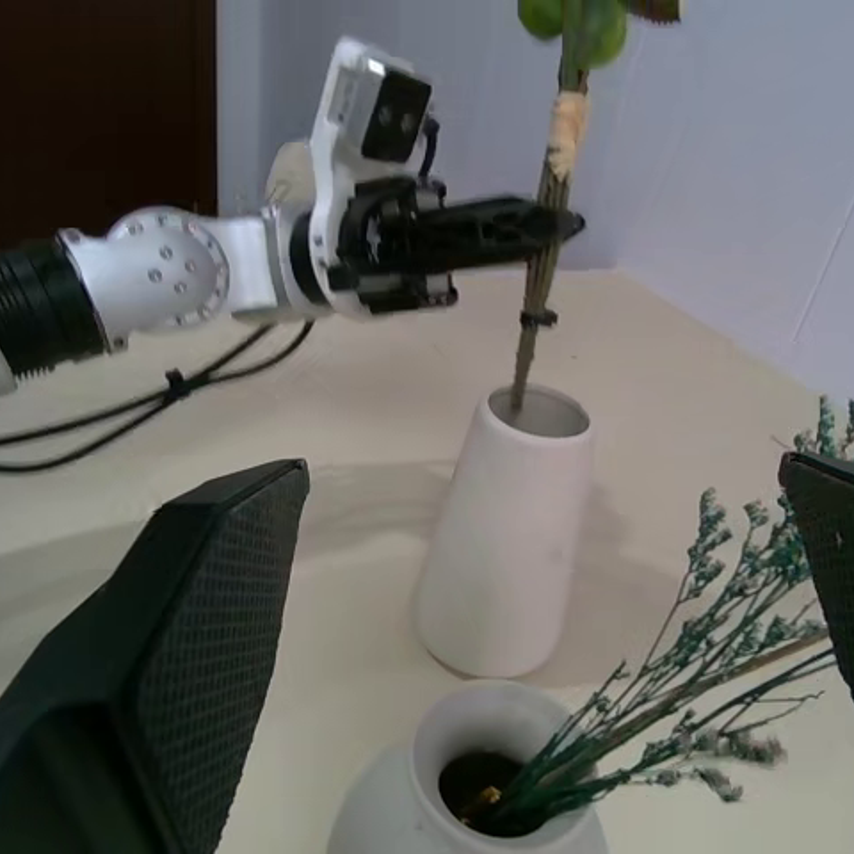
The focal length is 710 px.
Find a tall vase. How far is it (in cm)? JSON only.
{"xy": [490, 609], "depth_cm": 33.4}
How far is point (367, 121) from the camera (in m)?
0.308
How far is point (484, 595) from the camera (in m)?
0.333
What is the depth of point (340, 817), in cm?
20.7
